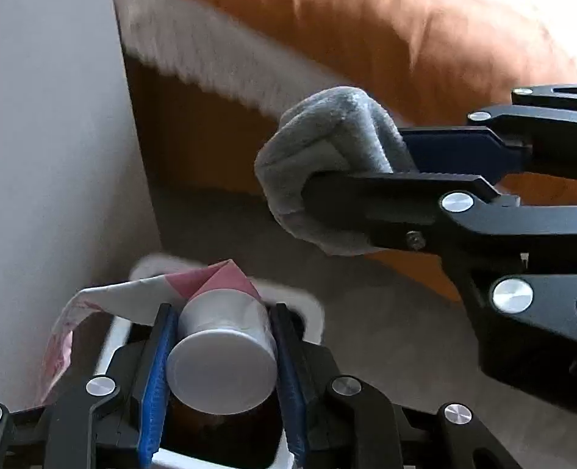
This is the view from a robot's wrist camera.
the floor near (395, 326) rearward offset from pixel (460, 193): 566 millimetres
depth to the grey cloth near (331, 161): 87 millimetres
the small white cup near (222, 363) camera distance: 90 millimetres
